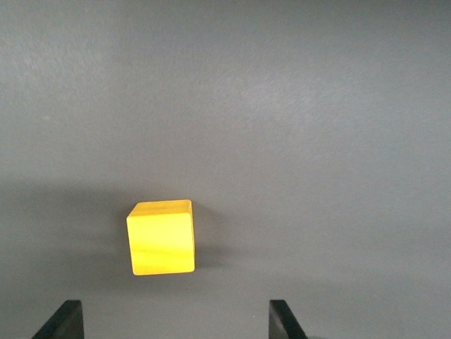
What depth would a depth sensor at the camera report for the yellow block?
A) 0.250 m
B) 0.145 m
A)
How wide should I open the fingers to get around the yellow block?
A) 0.018 m
B) 0.050 m
C) 0.030 m
B)
